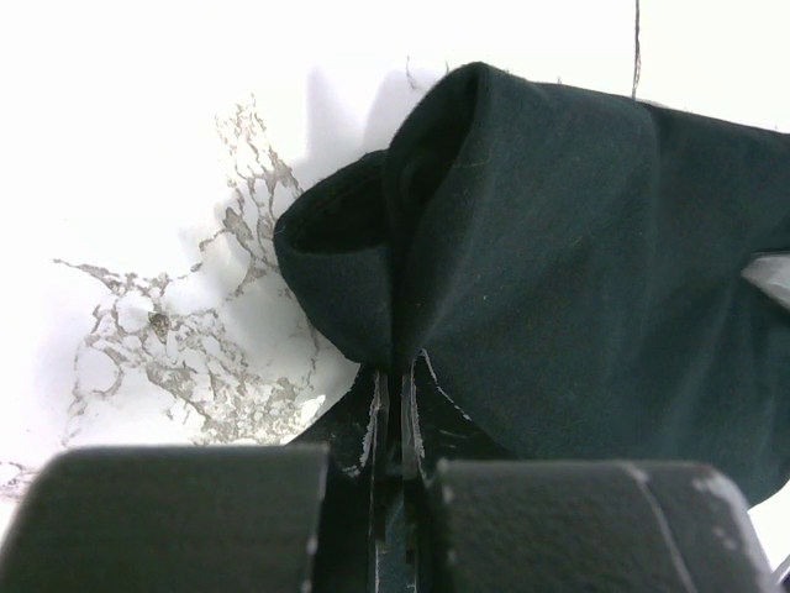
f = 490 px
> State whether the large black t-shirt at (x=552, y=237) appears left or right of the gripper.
Right
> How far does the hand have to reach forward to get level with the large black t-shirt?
About 36 millimeters
